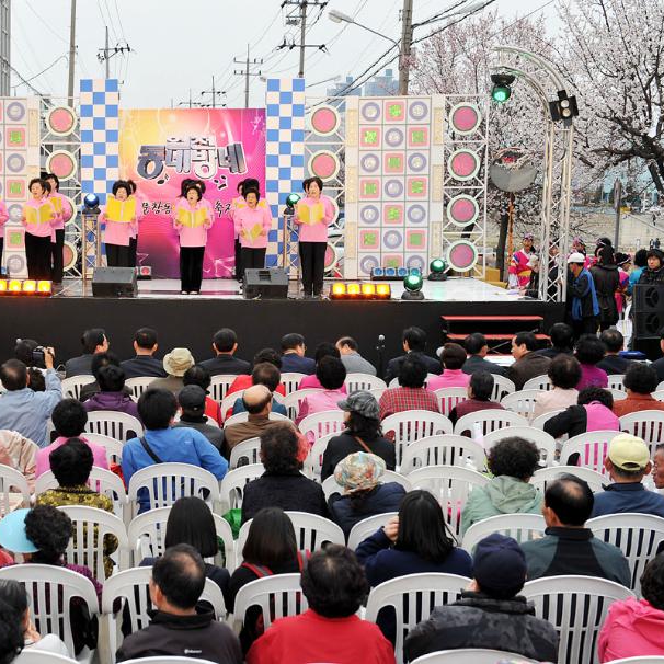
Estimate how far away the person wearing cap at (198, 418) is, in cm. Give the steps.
Edge pixels: (191, 384), (224, 456)
True size ≈ 41.8 cm
Size in the image = √((224 − 191)² + (456 − 384)²) = 79 px
Focal length ≈ 1060 px
Distance = focal length × true size ÷ size in the image = 1060 × 41.8 ÷ 79 = 560.9 cm
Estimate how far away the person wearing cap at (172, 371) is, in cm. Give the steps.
Edge pixels: (185, 348), (164, 389)
True size ≈ 29.4 cm
Size in the image = √((185 − 164)² + (389 − 348)²) = 46 px
Distance = focal length × true size ÷ size in the image = 1060 × 29.4 ÷ 46 = 677.5 cm
